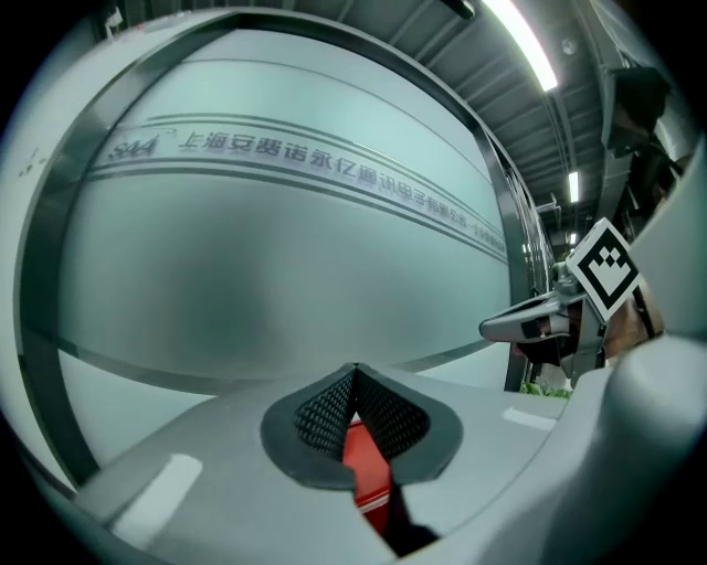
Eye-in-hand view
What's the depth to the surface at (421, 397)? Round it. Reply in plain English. Roughly 6 centimeters from the viewpoint.
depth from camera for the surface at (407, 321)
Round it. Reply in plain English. It's 43 centimeters away.
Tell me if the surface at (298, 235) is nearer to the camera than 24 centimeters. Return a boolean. false
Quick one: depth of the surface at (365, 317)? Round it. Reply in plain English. I'd say 38 centimeters.
